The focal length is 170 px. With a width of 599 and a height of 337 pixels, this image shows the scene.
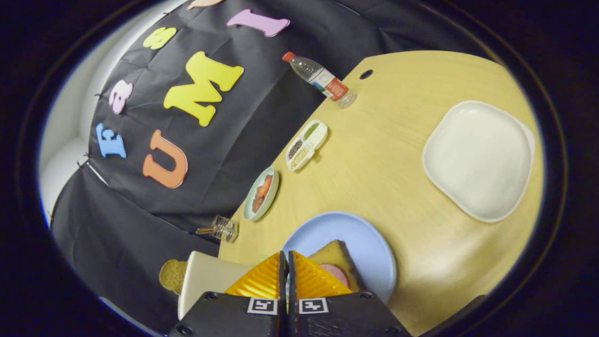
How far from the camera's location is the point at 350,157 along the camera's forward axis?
1.065ft

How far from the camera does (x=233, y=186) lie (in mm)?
844

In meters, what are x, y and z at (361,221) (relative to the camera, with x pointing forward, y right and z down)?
(0.190, 0.076, 0.073)

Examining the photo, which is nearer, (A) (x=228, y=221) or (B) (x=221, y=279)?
(B) (x=221, y=279)

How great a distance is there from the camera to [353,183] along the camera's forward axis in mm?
282

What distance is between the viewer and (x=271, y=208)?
0.492m

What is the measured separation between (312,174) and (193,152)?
0.665 metres

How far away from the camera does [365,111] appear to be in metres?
0.360

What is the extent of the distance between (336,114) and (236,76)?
0.510 meters

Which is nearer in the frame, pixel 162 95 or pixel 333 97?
pixel 333 97

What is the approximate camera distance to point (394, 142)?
0.246m

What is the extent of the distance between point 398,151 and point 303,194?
0.239 metres

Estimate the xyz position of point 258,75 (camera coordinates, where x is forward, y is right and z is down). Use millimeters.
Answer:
(638, -177, -484)

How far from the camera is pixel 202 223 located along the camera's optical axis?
34.26 inches

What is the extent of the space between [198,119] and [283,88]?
1.409 feet

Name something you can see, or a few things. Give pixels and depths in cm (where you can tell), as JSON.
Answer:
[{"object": "white square tray", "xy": [478, 158]}, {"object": "clear rack", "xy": [224, 228]}, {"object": "water bottle", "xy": [317, 77]}, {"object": "white toaster", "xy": [207, 280], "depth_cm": 18.8}, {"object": "light blue plate", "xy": [372, 247], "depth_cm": 16.4}]

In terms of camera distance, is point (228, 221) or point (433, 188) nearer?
point (433, 188)

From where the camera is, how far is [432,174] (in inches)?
6.15
